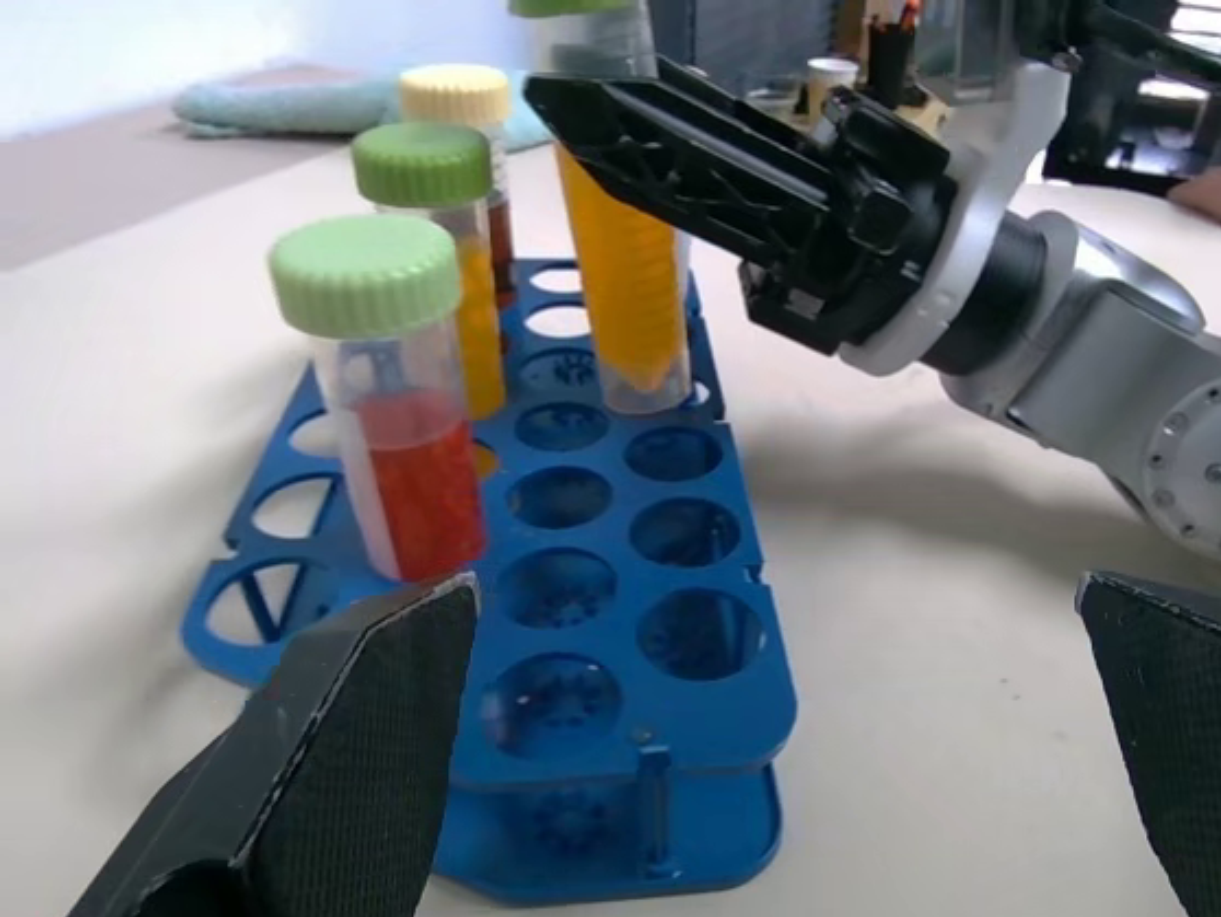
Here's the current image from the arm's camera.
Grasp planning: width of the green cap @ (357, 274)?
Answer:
1.4 inches
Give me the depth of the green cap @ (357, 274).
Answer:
6.6 inches
